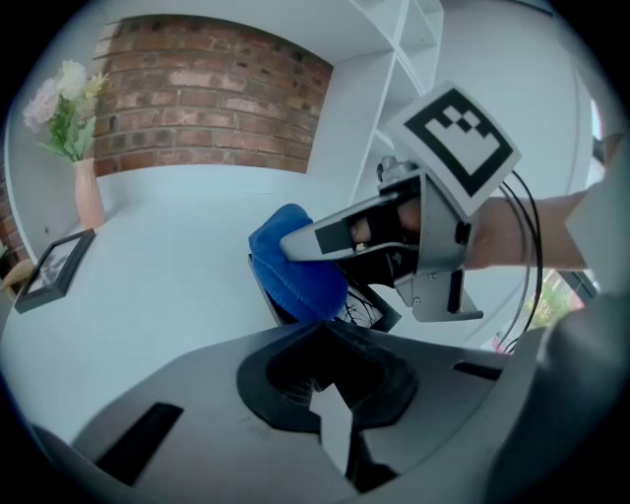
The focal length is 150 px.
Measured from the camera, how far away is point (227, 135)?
0.340 metres

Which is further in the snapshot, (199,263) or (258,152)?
(258,152)

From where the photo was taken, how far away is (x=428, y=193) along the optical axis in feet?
0.256

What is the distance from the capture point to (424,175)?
0.075 metres

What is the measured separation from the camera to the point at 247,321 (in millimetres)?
117

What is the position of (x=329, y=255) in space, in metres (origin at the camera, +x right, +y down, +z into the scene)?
(0.010, 0.004, 0.123)

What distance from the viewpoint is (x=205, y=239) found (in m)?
0.190

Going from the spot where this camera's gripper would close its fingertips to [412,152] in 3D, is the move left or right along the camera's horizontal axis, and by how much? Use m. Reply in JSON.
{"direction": "right", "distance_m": 0.053}

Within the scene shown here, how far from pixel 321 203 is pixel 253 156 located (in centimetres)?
28.5

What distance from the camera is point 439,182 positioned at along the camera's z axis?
7.0cm

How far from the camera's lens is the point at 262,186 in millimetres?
435

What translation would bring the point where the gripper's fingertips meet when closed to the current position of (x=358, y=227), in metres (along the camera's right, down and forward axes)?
(0.024, -0.071, 0.003)

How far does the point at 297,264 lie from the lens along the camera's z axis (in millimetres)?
149

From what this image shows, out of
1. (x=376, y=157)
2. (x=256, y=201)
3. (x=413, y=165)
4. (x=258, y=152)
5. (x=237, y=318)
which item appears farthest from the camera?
(x=376, y=157)

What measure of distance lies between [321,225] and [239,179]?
0.398 metres

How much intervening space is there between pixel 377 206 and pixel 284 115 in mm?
547

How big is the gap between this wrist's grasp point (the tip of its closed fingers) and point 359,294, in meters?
0.059

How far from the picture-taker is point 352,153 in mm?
345

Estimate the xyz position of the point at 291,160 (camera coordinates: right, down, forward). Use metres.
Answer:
(-0.101, -0.349, 0.521)

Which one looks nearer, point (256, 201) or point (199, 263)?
point (199, 263)

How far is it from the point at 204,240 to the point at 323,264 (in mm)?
179

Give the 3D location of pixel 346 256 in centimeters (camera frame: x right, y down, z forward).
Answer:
(2.4, 0.5, 11.8)

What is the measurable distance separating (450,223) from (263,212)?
33.3 cm

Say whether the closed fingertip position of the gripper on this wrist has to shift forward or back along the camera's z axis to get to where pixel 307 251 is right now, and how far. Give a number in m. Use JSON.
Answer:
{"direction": "forward", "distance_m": 0.022}

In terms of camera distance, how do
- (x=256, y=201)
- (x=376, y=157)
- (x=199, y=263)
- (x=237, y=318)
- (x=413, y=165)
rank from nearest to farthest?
(x=413, y=165) → (x=237, y=318) → (x=199, y=263) → (x=256, y=201) → (x=376, y=157)

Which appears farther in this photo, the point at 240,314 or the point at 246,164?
the point at 246,164

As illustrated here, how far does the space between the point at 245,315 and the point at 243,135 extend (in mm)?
518
